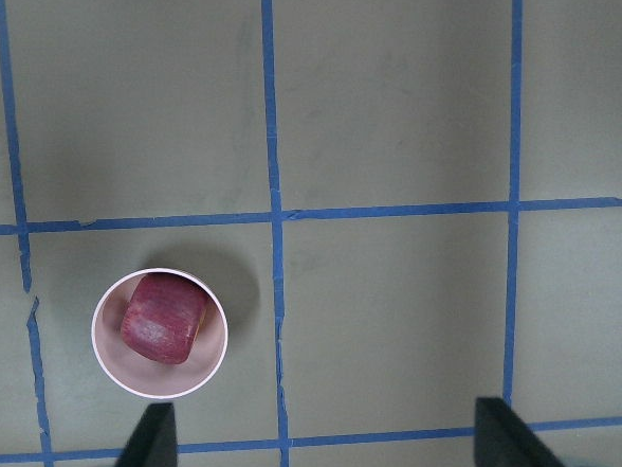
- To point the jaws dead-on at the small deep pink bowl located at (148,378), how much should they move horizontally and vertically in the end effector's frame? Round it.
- Shift 14 centimeters left and 11 centimeters down.
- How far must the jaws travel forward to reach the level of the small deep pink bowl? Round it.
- 28 centimeters from the fingertips.
